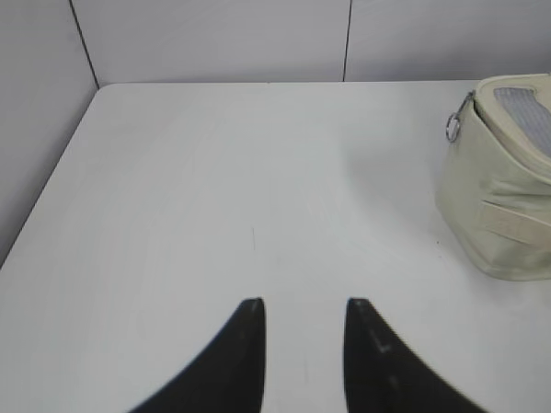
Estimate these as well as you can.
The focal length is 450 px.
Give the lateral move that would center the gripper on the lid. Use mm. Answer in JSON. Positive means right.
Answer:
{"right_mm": 202}
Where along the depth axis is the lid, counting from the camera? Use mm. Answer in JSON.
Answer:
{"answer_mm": 389}
